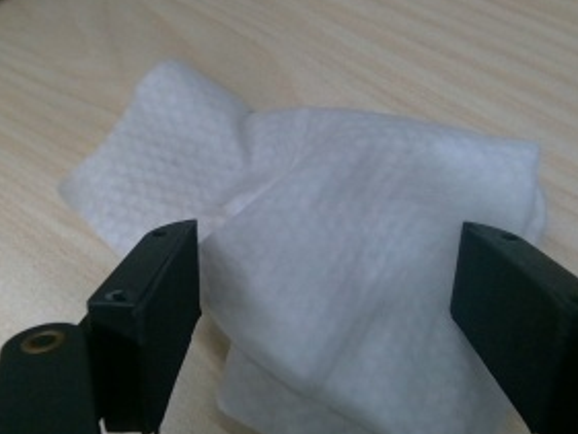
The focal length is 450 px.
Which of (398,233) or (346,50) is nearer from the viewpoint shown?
(398,233)

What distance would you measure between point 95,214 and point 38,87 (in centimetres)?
4.7

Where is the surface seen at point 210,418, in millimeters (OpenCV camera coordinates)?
(-18, 46, 101)

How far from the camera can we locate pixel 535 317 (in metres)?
0.066

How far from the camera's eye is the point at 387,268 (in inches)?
3.58

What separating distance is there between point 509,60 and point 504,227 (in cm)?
6.3

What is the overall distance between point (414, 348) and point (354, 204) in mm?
31

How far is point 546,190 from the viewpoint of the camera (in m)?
0.118

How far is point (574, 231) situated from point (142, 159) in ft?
0.374

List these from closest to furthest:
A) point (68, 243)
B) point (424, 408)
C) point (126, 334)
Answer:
point (126, 334), point (424, 408), point (68, 243)

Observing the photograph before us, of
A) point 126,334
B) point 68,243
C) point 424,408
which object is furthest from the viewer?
point 68,243

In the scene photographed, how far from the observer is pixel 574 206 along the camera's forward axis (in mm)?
116

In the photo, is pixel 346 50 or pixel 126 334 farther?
pixel 346 50

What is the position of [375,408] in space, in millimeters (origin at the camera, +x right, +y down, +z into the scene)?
(16, 35, 83)

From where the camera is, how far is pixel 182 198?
0.117m

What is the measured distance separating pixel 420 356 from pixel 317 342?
0.021 metres

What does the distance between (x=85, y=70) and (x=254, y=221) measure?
8.0 centimetres

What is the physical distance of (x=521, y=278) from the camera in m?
0.070

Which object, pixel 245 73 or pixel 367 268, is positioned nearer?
pixel 367 268

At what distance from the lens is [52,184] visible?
12.1cm

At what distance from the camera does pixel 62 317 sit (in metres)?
0.109

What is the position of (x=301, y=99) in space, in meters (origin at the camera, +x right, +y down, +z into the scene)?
(0.004, -0.034, 0.128)

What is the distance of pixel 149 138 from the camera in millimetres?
121
